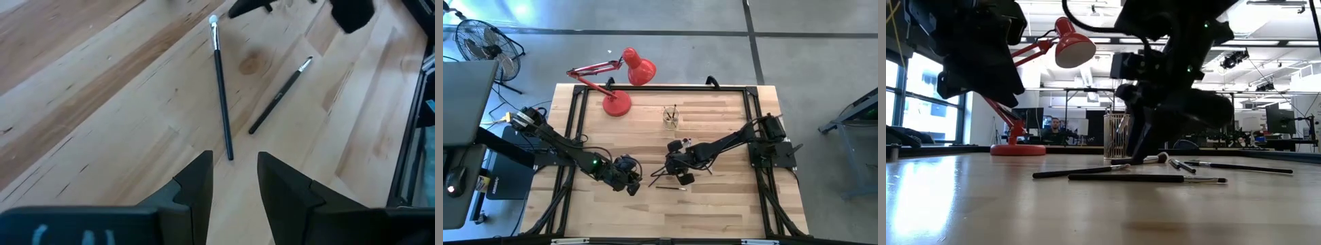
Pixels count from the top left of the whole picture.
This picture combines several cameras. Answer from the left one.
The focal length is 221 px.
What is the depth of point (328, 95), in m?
0.275
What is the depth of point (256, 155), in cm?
21.2
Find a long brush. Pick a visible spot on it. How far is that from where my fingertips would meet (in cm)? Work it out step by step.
Where the fingertips would meet: pixel (239, 163), depth ≈ 11.0 cm
Long brush: pixel (221, 88), depth ≈ 20.8 cm
Ahead = object depth - fingertip depth = 20.8 - 11.0 = 9.8 cm
Right of the fingertips ≈ -0.8 cm
Down from the fingertips ≈ -5.3 cm
Total distance = sqrt(ahead^2 + right^2 + down^2) = sqrt(9.8^2 + (-0.8)^2 + (-5.3)^2) = 11.2 cm
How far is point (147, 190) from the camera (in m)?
0.165
